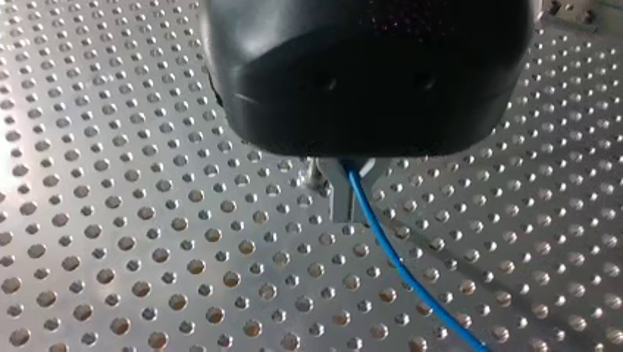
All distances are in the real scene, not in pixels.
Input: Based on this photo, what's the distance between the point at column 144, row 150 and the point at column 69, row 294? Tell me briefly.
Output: Straight line: 3.7 inches.
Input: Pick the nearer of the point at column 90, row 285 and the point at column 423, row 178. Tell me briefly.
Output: The point at column 90, row 285, it seems.
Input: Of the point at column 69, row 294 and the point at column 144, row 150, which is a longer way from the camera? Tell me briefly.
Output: The point at column 144, row 150 is deeper.
